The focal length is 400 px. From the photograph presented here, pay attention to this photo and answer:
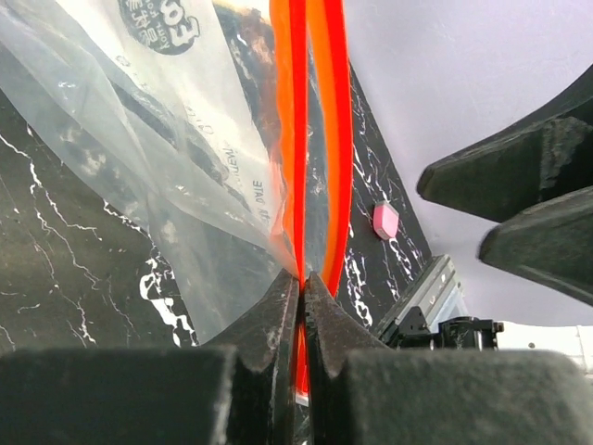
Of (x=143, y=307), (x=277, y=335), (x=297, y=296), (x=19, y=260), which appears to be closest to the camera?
(x=277, y=335)

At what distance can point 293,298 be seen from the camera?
11.0 cm

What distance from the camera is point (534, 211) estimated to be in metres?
0.123

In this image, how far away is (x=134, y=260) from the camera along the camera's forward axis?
33.6cm

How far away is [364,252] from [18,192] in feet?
1.414

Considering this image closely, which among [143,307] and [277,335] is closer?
[277,335]

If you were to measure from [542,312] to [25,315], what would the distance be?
79.0 centimetres

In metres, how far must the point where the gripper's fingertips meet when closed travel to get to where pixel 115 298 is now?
0.224

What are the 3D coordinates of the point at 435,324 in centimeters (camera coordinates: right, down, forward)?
(24.3, 17.7, 69.1)

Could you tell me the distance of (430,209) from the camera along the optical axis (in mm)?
771

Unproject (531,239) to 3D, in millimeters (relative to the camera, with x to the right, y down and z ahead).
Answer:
(72, 5, 120)

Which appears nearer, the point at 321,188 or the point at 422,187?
the point at 422,187

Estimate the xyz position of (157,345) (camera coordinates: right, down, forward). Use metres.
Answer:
(-0.114, 0.101, 0.331)

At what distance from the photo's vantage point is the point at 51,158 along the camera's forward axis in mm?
309

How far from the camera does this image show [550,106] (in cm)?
17.0

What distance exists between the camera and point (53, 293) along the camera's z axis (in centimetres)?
28.6

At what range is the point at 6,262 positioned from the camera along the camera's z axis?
270 millimetres

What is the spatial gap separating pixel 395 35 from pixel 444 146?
21.7 centimetres

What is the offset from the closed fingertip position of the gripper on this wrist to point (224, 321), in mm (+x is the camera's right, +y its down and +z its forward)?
(-70, 75, 236)

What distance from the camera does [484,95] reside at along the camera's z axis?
0.656 metres

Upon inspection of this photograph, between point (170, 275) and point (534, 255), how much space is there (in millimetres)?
300

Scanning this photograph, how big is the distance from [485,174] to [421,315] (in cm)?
53.1

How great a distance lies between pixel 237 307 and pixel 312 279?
0.288 meters

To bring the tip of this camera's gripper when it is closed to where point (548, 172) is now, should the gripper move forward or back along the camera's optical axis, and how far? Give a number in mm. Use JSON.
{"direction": "forward", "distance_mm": 25}

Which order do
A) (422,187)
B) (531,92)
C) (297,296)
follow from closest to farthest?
(297,296) < (422,187) < (531,92)

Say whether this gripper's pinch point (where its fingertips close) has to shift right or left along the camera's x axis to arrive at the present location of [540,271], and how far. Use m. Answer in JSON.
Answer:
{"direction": "right", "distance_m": 0.077}

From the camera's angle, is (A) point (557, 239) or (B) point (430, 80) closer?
(A) point (557, 239)
